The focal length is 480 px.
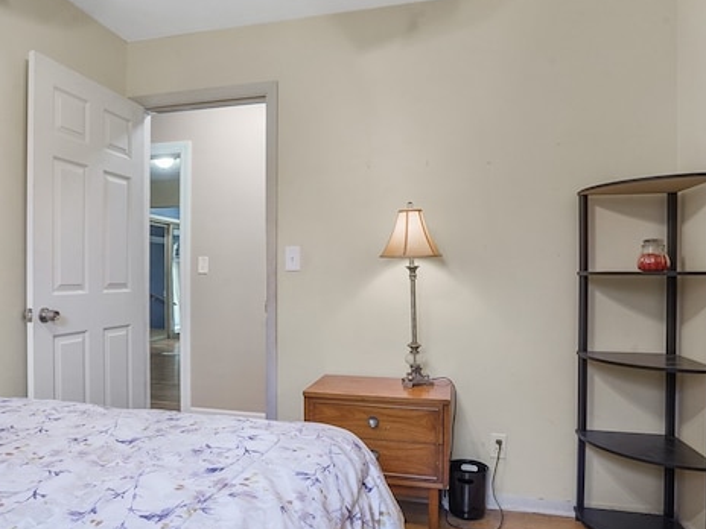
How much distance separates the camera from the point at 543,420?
7.55 ft

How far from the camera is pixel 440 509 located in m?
2.23

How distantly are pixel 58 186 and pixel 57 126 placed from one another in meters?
0.26

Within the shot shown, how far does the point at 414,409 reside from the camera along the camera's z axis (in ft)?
6.59

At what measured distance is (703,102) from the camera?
2027mm

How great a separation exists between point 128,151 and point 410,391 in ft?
6.36

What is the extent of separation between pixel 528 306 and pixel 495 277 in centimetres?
20

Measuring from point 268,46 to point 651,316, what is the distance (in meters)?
2.28

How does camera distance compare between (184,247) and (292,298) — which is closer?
(292,298)

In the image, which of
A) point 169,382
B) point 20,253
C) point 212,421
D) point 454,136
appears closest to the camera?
point 212,421

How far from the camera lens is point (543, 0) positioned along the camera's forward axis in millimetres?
2348

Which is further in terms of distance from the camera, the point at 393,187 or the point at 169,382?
the point at 169,382

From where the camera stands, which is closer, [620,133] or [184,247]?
[620,133]

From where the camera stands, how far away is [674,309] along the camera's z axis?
218cm

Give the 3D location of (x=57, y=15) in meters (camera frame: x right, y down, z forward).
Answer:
(-1.41, -1.18, 2.22)

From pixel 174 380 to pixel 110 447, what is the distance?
415 cm

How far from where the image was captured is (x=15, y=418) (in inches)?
48.3

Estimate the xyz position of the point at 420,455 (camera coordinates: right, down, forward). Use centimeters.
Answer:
(27, 79, 200)

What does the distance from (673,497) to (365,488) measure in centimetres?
174

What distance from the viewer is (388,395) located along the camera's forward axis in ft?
6.69

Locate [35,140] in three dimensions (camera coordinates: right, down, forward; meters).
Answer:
(-1.35, -0.53, 1.97)

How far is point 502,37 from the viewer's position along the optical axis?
7.77 feet

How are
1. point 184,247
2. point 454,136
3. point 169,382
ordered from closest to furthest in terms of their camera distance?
point 454,136 → point 184,247 → point 169,382
